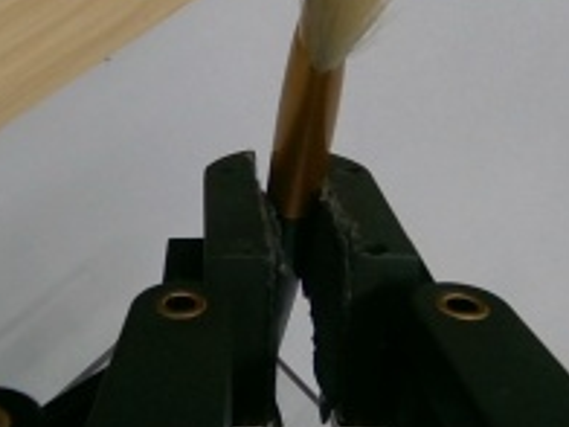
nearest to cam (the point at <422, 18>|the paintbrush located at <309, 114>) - the paintbrush located at <309, 114>
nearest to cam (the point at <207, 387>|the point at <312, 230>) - the point at <207, 387>
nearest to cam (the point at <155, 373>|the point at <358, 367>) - the point at <155, 373>
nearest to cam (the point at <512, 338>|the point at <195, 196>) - the point at <512, 338>
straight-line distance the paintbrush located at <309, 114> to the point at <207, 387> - 4 centimeters
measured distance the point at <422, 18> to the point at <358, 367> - 34 centimeters
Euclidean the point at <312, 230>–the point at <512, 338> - 4 centimeters
